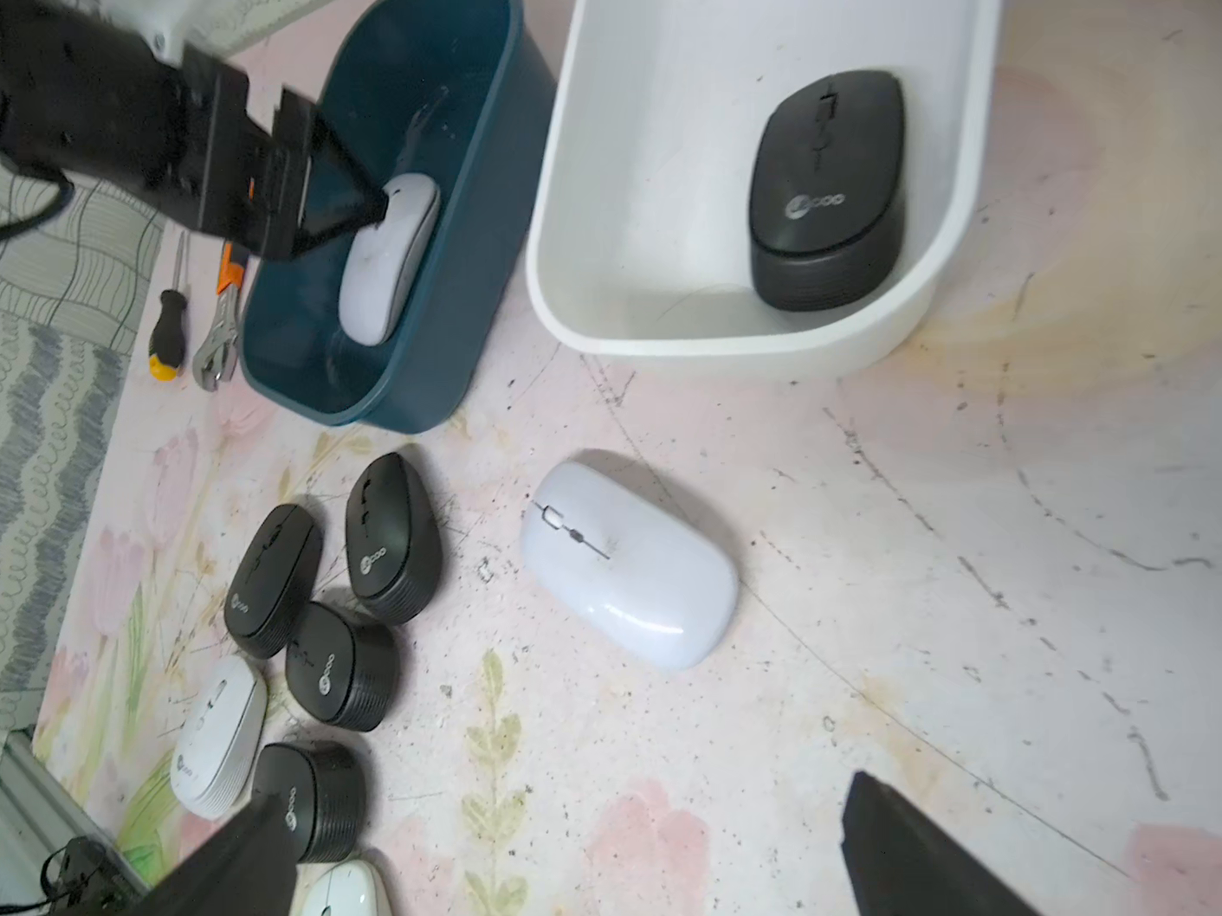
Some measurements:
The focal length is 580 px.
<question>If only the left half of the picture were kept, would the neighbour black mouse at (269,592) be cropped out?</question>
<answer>no</answer>
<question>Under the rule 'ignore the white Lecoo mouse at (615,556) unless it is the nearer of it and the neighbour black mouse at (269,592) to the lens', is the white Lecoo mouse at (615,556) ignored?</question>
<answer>no</answer>
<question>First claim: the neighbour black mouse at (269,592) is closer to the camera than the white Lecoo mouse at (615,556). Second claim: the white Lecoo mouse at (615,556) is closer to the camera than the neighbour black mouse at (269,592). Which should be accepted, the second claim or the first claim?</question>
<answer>the second claim</answer>
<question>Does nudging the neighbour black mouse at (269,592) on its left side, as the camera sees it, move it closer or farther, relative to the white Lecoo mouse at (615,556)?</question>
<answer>closer</answer>
